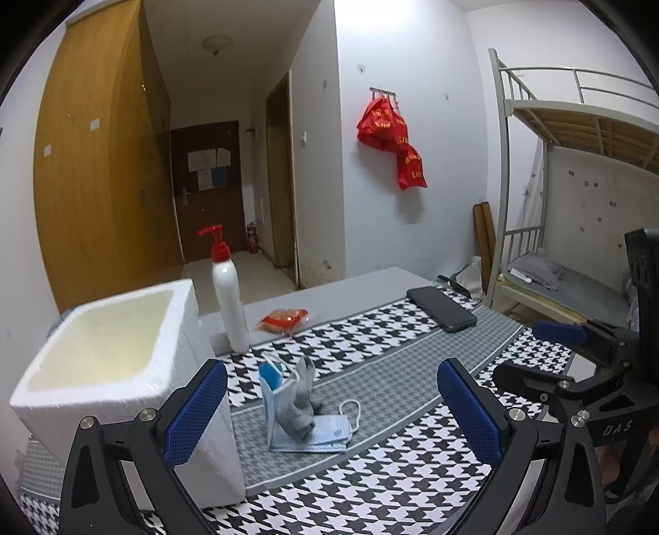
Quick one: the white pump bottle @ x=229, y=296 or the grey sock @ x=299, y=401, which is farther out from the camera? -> the white pump bottle
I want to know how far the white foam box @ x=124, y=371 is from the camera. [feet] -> about 0.7 ft
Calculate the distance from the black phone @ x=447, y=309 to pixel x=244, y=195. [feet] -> about 12.2 ft
